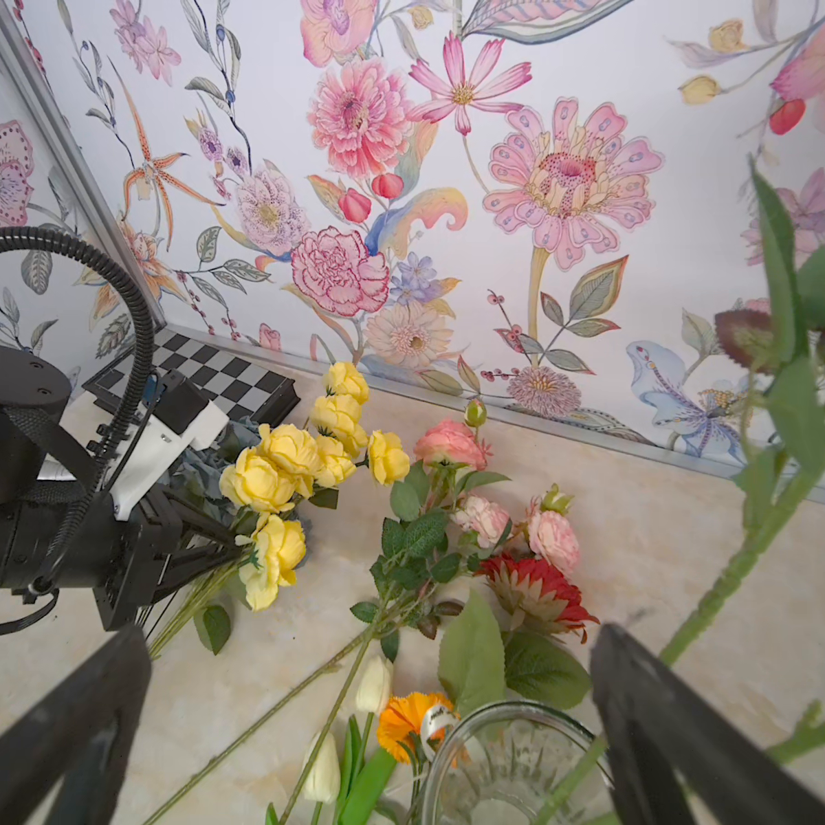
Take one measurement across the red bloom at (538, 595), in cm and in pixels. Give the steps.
Physical size ≈ 5.0 cm
Opposite edges: (521, 615), (561, 572)
Size in the image = sqrt((561 - 521)^2 + (615 - 572)^2) = 59 px
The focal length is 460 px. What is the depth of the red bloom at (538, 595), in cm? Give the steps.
Depth = focal length * physical size / size in the image = 460 * 5.0 / 59 = 39.0 cm
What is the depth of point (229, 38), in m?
0.49
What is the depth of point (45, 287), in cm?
73.1
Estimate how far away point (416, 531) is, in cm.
47.4
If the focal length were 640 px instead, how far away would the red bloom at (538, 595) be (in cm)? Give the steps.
Depth = focal length * physical size / size in the image = 640 * 5.0 / 59 = 54.2 cm
